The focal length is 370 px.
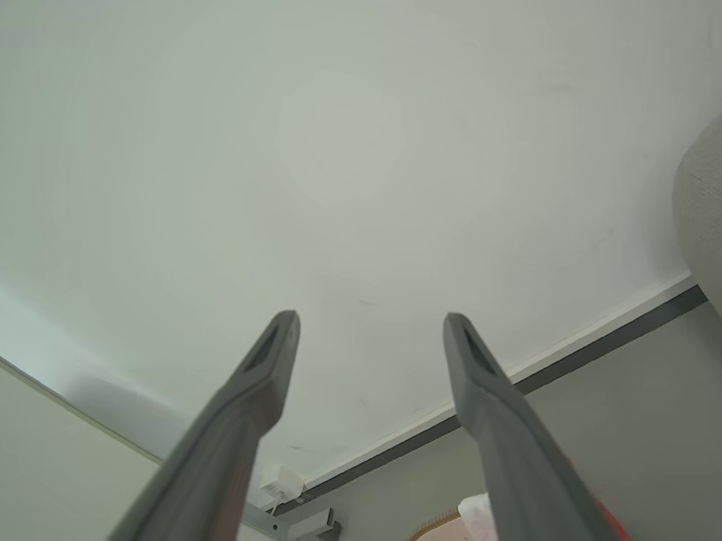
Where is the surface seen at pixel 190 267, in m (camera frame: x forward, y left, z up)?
(0.704, 0.320, 0.006)

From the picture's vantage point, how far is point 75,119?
59.4 cm

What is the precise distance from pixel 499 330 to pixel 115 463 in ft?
2.768

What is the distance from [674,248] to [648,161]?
0.149 meters

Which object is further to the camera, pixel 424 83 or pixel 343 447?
pixel 343 447

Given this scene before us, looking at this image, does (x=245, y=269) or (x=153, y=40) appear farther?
(x=245, y=269)

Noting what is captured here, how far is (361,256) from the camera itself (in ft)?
2.065

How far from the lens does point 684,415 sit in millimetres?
472

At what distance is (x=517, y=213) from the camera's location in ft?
1.798

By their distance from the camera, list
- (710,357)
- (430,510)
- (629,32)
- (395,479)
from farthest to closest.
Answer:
(395,479) → (430,510) → (710,357) → (629,32)

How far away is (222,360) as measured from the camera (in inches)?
32.09

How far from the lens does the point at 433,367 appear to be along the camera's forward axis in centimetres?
72.4

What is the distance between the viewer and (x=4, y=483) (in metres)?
0.624

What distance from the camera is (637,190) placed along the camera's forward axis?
0.502 m

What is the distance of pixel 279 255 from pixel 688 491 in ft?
2.227

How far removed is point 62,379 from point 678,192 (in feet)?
4.342

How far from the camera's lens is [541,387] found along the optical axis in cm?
69.3

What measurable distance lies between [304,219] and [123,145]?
305 mm

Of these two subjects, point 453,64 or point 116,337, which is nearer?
point 453,64

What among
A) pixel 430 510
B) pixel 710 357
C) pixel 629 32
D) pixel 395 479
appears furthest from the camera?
pixel 395 479

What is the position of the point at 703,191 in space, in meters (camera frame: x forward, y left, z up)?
(0.317, -0.310, 0.073)

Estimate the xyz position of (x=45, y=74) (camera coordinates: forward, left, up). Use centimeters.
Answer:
(56.2, 46.8, 29.2)

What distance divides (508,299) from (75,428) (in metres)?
0.910
